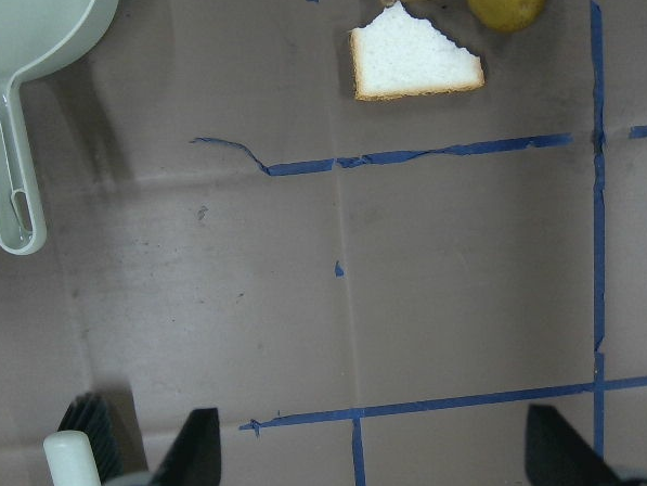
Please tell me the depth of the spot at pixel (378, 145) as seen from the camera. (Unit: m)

0.439 metres

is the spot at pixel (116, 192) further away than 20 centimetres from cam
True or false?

True

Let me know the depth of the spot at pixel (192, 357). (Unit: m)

0.476 metres

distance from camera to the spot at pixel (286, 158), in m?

0.441 metres

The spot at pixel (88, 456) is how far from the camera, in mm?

433 millimetres

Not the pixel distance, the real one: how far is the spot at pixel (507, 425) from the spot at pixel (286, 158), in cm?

33.3 centimetres

